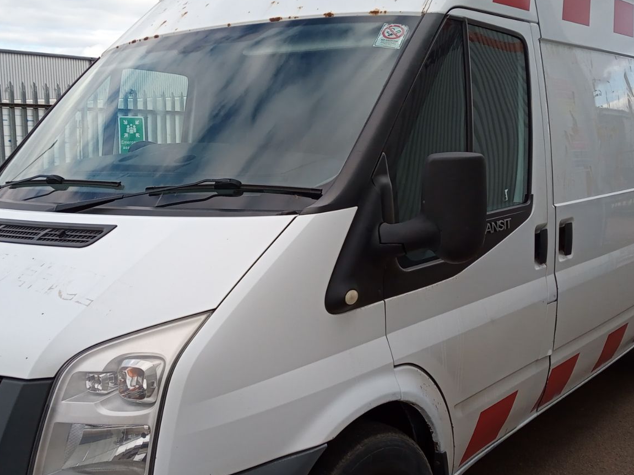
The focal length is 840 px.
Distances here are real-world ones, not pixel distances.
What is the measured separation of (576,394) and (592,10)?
2.68 meters

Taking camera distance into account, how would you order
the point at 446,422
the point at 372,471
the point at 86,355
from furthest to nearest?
the point at 446,422, the point at 372,471, the point at 86,355

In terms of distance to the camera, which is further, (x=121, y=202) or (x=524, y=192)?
(x=524, y=192)

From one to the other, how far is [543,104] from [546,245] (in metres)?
0.60

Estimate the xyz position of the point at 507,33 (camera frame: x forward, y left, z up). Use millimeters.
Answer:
(3407, -767, 822)

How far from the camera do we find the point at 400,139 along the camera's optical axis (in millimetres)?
2742

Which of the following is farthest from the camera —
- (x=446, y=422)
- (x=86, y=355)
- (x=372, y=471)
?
(x=446, y=422)

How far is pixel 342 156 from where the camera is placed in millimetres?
2647

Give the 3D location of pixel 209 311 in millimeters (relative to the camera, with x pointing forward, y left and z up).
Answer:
(2187, 282, -196)

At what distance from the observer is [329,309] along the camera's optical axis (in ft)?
8.03

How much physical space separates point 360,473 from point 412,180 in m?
0.98

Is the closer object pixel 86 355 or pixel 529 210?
pixel 86 355

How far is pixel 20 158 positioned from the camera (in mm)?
3535

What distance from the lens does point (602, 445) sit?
15.4 ft

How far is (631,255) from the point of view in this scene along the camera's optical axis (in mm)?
4578

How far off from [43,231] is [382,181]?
3.54ft

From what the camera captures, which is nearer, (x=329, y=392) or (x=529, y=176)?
(x=329, y=392)

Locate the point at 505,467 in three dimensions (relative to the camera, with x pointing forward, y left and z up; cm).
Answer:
(435, -98, -120)

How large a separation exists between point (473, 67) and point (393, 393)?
4.28ft

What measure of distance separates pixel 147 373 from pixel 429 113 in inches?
54.7

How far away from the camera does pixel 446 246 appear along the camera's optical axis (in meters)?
2.54

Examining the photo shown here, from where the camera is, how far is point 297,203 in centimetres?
252

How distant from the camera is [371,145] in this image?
264cm
